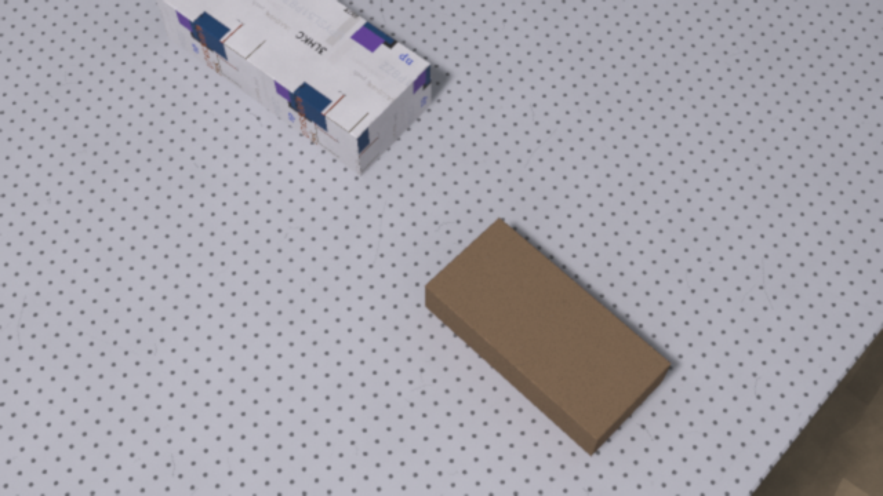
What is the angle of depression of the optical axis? 63°.
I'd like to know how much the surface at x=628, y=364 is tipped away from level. 0°.
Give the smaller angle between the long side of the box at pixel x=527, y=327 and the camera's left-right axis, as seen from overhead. 44°.
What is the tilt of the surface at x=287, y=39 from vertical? 90°.
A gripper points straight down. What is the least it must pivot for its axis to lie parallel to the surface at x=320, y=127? 0°.
